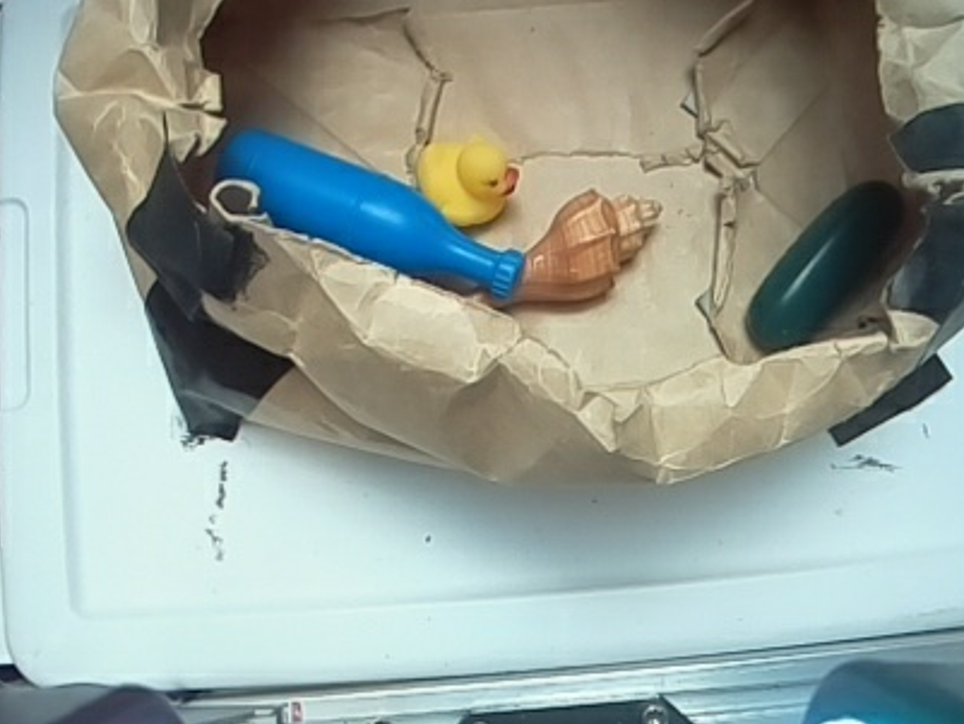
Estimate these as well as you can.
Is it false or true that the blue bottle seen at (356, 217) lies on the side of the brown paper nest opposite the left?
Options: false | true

false

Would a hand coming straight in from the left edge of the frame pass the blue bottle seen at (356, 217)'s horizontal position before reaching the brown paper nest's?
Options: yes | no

yes

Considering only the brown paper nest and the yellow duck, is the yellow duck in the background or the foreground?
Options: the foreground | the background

the background

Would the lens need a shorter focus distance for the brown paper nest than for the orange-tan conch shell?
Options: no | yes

yes

